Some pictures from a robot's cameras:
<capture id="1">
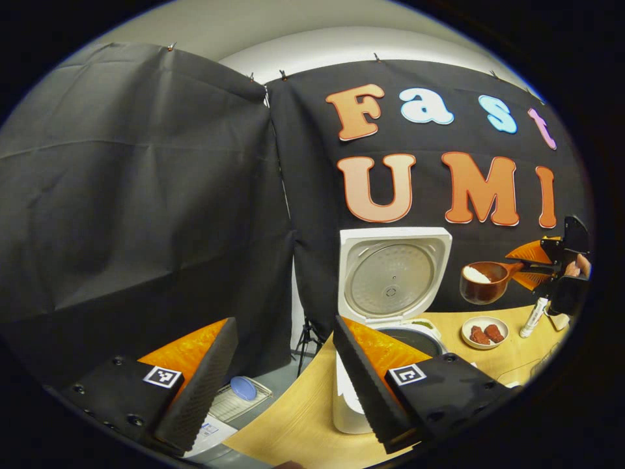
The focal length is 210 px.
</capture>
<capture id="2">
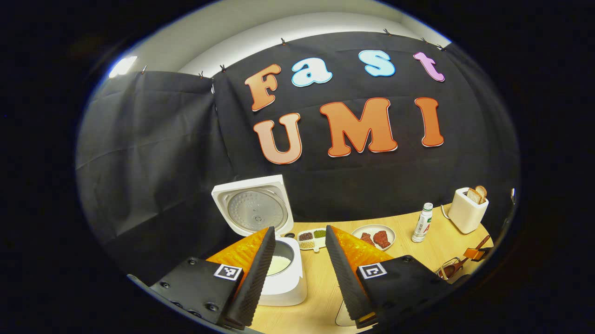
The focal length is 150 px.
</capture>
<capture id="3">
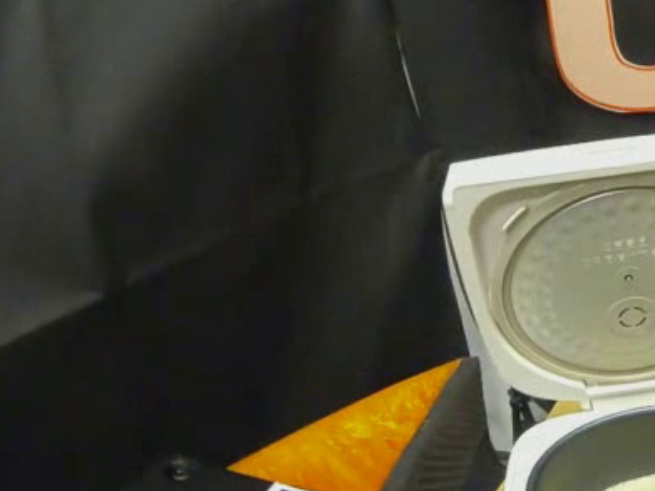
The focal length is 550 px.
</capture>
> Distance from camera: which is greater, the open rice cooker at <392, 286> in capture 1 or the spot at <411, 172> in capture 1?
spot at <411, 172> in capture 1
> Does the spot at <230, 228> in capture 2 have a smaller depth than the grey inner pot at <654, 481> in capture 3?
no
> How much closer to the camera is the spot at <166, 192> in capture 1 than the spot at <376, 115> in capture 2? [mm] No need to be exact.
175
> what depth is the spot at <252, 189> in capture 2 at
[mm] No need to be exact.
419
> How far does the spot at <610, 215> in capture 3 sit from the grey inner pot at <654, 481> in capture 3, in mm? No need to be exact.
308
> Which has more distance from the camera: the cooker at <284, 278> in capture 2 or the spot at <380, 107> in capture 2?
spot at <380, 107> in capture 2
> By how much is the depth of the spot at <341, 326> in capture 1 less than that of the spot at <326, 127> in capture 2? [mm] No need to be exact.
606
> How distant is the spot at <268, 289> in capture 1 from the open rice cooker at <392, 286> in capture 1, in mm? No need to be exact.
647
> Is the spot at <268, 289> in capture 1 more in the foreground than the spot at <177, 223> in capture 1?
no
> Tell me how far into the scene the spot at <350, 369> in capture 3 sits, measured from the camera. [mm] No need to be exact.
896
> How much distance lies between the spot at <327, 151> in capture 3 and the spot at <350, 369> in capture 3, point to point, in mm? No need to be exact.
405
